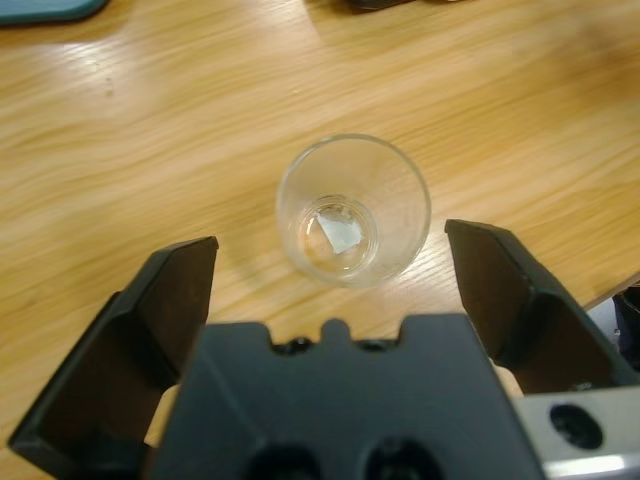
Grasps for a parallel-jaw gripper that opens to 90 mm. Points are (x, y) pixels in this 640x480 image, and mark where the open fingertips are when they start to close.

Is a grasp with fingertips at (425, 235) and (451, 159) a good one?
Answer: No

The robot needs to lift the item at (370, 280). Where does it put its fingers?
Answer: [[350, 209], [375, 131]]

